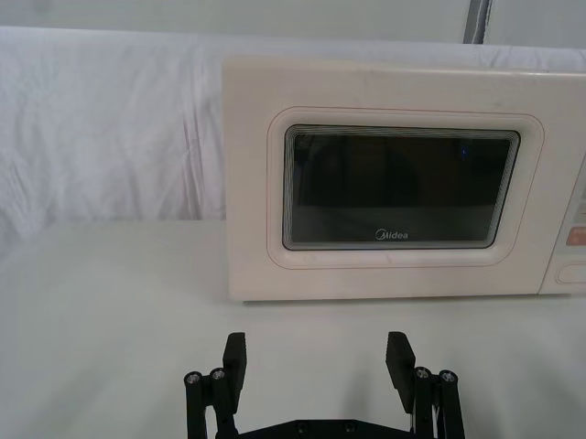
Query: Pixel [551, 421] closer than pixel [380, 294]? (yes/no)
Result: Yes.
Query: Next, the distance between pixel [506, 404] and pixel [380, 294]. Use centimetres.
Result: Around 14.8 cm, point to point.
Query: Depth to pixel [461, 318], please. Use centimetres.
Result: I'd say 38.6 cm.
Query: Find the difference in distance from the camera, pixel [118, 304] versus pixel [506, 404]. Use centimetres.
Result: The gap is 11.7 cm.
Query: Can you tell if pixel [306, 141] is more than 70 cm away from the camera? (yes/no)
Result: No.
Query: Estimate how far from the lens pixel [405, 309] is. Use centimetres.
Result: It's roughly 39.8 cm from the lens.
